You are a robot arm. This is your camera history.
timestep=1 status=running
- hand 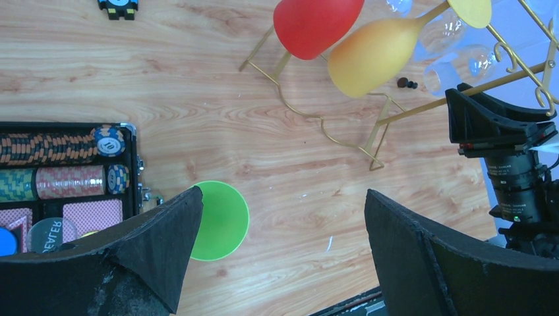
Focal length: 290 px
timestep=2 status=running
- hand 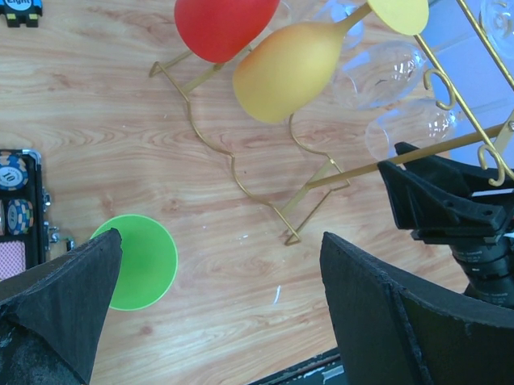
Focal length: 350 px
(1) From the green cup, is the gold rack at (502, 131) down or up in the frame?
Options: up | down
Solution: up
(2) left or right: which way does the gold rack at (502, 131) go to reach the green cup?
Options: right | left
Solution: left
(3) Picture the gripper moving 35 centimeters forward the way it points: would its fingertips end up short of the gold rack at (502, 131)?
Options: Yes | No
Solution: No
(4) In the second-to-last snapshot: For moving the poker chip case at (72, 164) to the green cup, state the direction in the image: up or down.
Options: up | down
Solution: down
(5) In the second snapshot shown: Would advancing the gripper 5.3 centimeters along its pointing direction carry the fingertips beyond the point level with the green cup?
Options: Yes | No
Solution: No
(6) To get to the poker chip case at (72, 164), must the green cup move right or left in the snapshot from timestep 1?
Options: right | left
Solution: left
